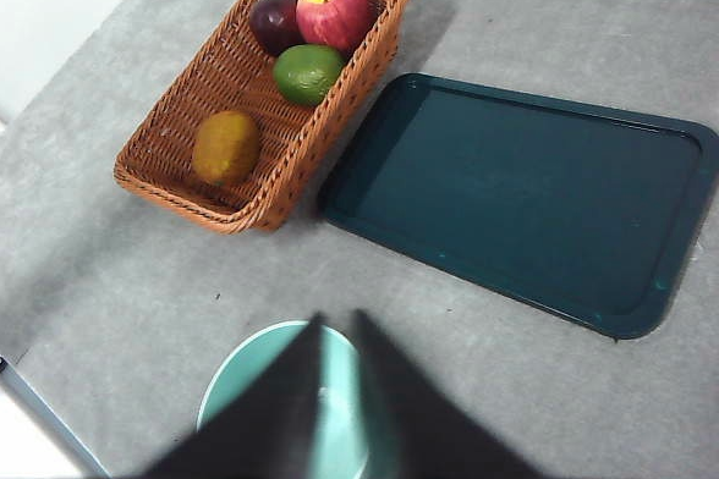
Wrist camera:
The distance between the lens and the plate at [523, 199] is 39.8 cm.
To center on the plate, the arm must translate right.
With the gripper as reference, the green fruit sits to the left.
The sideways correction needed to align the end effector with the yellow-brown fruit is 9.6 cm left.
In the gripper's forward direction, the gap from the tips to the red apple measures 40.6 cm.
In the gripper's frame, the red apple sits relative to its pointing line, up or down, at 4.8 cm up.
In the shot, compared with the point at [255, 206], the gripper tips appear lower.
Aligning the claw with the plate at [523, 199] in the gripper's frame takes 13.4 cm right and 7.4 cm down.
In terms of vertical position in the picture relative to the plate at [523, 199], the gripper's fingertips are further down.
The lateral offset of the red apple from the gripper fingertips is 0.3 cm left.
